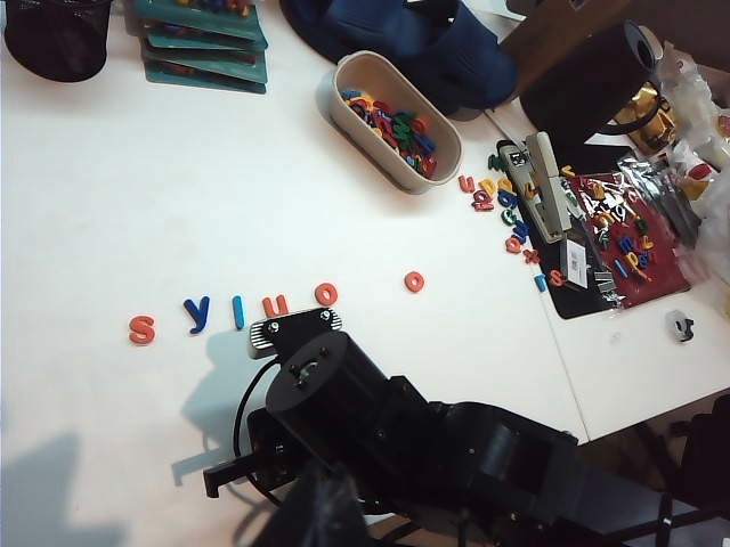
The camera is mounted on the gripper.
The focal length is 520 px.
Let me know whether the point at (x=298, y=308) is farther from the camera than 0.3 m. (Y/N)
Y
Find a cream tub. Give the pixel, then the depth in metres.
(x=394, y=121), 0.67 m
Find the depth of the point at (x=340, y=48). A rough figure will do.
0.66 m, roughly.
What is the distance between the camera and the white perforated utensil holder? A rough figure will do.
I can't answer that: there isn't a white perforated utensil holder in the photo.
